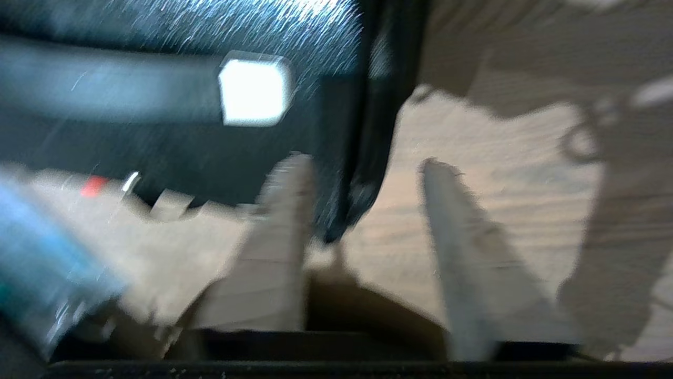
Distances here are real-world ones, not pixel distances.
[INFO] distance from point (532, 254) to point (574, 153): 142 mm
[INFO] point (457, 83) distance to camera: 291 mm
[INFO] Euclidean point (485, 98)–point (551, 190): 130 mm
